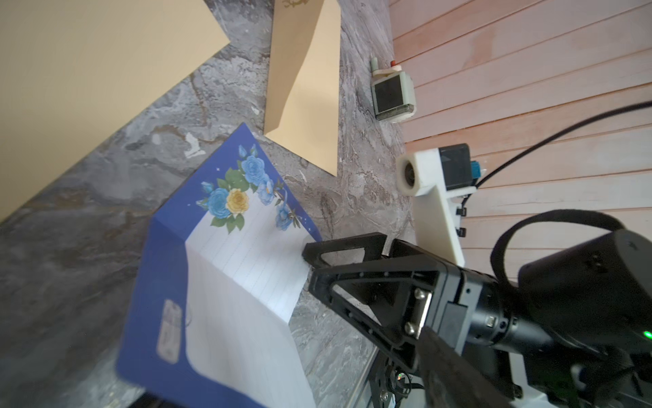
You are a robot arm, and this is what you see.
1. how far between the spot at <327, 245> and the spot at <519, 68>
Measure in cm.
They're about 55.6 centimeters apart.
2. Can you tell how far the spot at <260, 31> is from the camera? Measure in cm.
It's roughly 18.2 centimeters from the lens.
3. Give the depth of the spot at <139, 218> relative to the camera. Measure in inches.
Looks like 4.3 inches.
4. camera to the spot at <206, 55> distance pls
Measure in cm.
Roughly 14.2 centimeters from the viewpoint.
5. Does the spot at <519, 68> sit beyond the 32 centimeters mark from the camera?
Yes.
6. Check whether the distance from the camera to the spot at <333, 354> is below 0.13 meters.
No.
